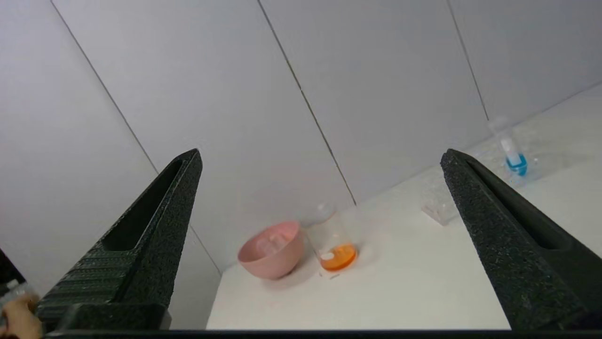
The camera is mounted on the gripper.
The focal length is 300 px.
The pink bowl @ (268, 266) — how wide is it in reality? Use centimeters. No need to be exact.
13 centimeters

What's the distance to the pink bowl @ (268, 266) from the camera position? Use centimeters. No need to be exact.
Maybe 59 centimeters.

